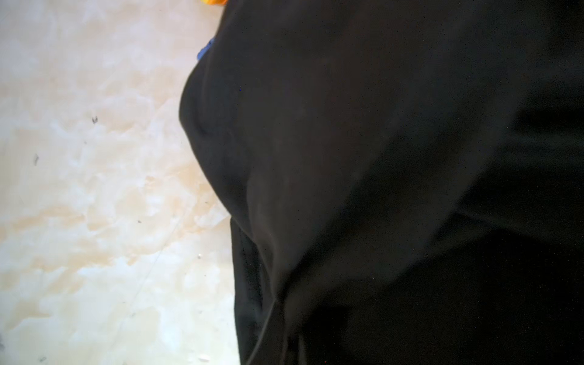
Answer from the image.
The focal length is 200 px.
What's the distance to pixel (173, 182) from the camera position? Estimated at 15.3 cm.
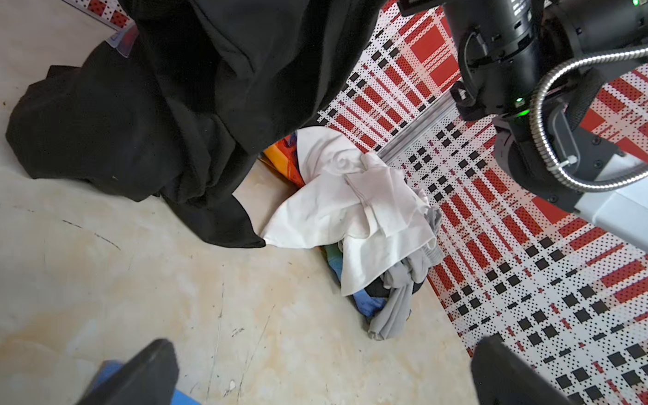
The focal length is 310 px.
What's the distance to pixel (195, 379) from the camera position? Estimated at 26.3 cm.
